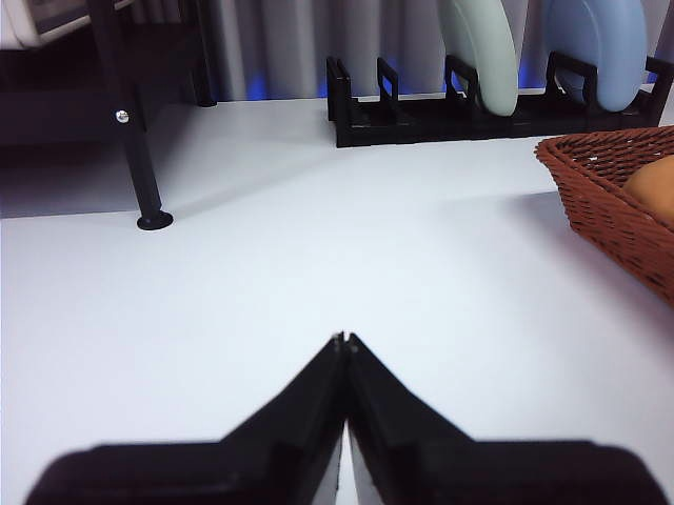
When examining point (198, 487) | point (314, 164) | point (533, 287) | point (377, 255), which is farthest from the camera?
point (314, 164)

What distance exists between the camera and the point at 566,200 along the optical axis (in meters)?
0.371

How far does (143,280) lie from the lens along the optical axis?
0.337 meters

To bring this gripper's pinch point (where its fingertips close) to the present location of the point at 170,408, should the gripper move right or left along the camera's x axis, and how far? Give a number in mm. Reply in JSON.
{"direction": "left", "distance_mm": 89}

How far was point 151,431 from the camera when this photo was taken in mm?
232

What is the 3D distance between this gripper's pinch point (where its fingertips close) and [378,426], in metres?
0.051

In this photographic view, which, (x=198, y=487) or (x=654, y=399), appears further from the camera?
(x=654, y=399)

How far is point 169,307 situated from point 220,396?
0.087 meters

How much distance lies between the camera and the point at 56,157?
533 mm

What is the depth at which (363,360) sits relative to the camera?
0.361 feet

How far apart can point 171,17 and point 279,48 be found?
155 mm

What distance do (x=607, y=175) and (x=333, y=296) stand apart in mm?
255

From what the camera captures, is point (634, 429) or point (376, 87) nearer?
point (634, 429)

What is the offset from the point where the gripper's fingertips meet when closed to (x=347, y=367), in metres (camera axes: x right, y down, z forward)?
(0.001, -0.001, -0.024)

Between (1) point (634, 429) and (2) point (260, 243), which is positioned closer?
(1) point (634, 429)

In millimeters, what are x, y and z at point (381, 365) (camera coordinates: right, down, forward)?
(8, 25, 108)

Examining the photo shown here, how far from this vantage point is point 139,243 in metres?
0.379

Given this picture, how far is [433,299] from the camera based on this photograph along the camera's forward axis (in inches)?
12.47

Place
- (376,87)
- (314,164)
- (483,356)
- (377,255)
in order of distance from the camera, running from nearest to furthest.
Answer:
(483,356) → (377,255) → (314,164) → (376,87)

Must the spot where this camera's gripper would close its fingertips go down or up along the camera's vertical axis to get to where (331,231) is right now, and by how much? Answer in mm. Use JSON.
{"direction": "up", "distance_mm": 45}

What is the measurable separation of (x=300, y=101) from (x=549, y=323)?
544mm

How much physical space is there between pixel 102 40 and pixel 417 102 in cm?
41.6

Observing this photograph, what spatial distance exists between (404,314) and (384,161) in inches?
10.18

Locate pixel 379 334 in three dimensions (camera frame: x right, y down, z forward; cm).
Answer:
(2.1, 4.9, 28.8)

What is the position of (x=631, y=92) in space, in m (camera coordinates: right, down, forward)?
(0.329, -0.186, 0.551)

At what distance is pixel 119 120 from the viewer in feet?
1.135

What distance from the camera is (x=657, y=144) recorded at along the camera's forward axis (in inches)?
15.61
